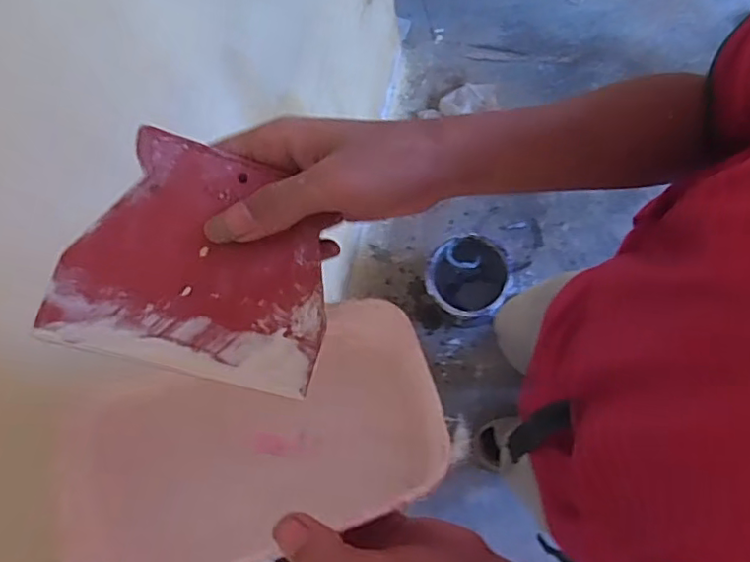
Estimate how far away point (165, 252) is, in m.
0.29
